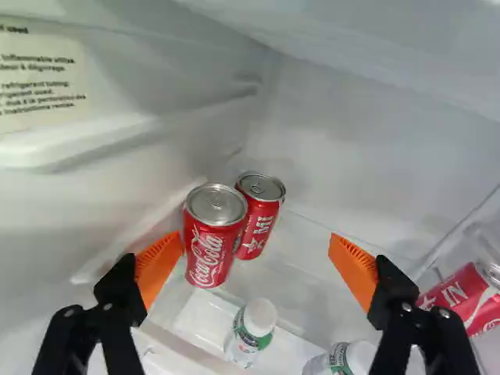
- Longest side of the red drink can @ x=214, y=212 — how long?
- ~4.4 inches.
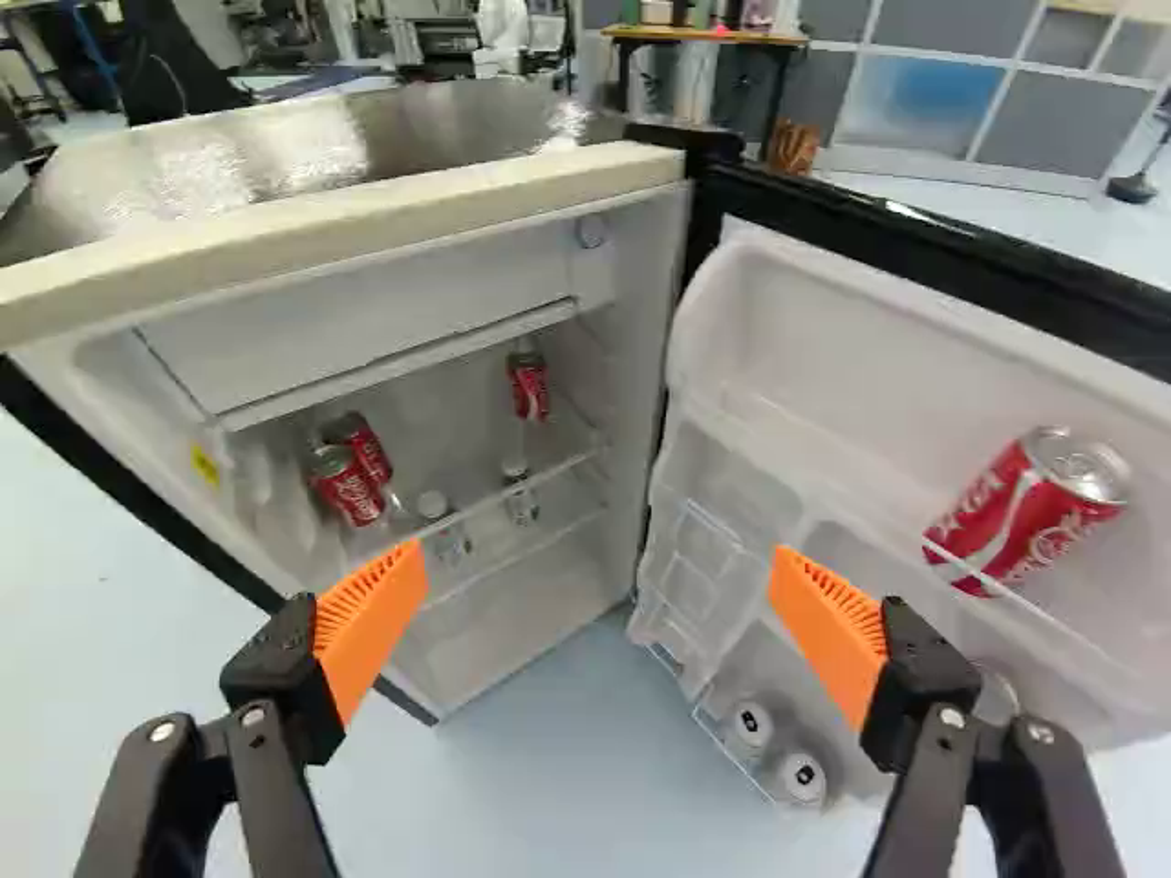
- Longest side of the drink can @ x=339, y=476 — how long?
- ~4.4 inches.
